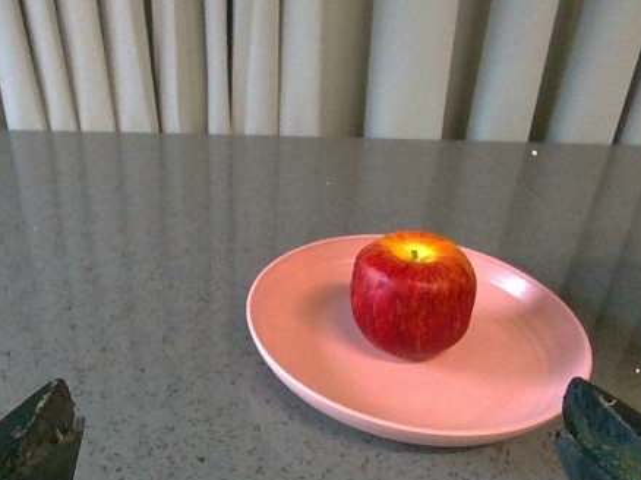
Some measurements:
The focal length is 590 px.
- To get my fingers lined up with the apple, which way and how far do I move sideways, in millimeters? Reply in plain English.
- For the fingers to line up with the apple, the hand should shift 75 mm to the right.
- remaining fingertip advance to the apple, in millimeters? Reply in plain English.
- To be level with the apple, the gripper must still advance 187 mm.
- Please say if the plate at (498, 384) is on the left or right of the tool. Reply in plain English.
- From the hand's current position, the plate is to the right.
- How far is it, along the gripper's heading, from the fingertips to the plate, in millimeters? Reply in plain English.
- Looking down the gripper's axis, the fingertips are behind the plate by 174 mm.
